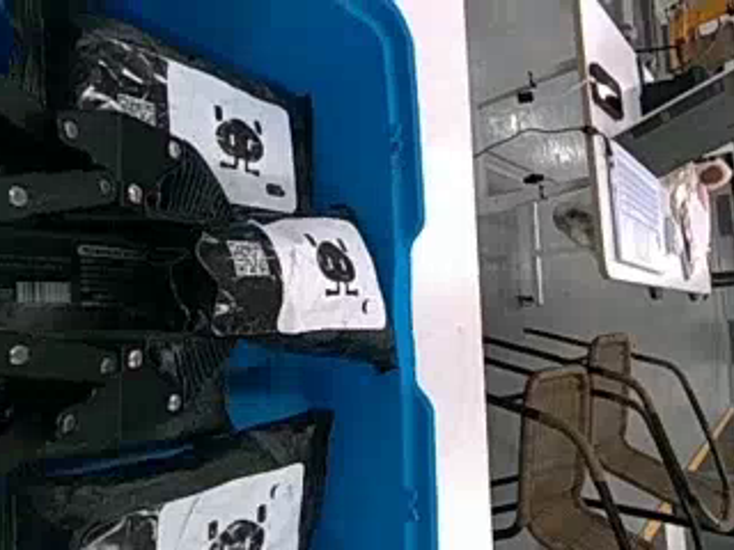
(1) What's the z-distance of the point at (666,30) from the camera, in m? Format: JSON
Solution: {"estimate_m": 4.694}
(2) How far back from the lens is the point at (76,500), in m? Format: JSON
Solution: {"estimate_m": 0.161}
(3) What's nearer the camera in this picture, the point at (599,328) or the point at (324,443)? Format: JSON
Solution: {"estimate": "point at (324,443)"}
(4) Along the viewing direction, how far away is the point at (129,466), in m? Format: JSON
Solution: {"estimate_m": 0.183}
(5) What's the straight distance from the point at (324,443) over to the point at (129,466), in m? Format: JSON
Solution: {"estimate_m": 0.089}
(6) Where along the depth axis is the point at (686,184), counting from the camera, in m? Format: JSON
Solution: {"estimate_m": 1.468}
(7) Please report the distance between the lens and the point at (216,26). [m] Format: JSON
Solution: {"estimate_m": 0.236}
